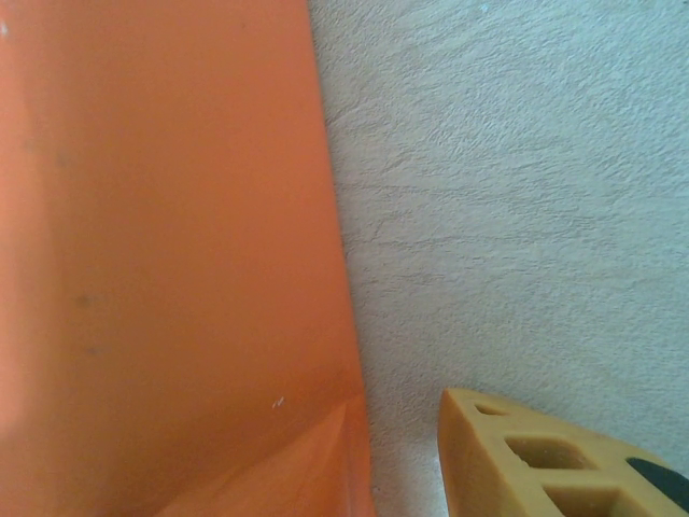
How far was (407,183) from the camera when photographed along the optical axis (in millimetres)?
91

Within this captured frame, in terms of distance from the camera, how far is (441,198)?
8.8 centimetres

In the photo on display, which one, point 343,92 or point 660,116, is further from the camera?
point 343,92

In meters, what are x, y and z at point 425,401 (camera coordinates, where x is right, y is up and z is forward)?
(0.019, -0.033, 0.096)

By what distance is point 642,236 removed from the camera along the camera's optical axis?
0.07 m

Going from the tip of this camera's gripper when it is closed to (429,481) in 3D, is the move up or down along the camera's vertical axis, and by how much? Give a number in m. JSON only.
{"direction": "down", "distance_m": 0.019}

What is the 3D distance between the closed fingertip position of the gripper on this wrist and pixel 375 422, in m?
0.01

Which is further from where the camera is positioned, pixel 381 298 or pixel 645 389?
pixel 381 298

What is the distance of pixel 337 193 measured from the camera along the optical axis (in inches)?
3.89

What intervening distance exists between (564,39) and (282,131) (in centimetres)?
5.4

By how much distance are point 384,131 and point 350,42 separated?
0.02 m

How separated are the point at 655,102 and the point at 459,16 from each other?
38 millimetres

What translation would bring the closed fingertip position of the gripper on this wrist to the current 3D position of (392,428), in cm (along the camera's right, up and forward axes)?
(1.1, -0.7, 0.7)

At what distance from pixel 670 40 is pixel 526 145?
0.084 feet

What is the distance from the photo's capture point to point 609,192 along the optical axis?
0.243 feet

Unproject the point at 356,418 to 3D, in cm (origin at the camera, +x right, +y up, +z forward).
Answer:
(0.3, -3.8, 9.8)

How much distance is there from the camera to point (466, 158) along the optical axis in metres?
0.09

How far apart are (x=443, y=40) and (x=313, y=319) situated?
61mm

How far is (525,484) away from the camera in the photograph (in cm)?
5.8

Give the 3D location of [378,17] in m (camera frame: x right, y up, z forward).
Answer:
(0.008, 0.050, 0.089)

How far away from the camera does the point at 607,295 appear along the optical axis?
76mm

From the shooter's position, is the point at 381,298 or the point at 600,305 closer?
the point at 600,305

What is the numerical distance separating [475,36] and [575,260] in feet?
0.15

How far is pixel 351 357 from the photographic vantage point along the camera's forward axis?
0.321 ft
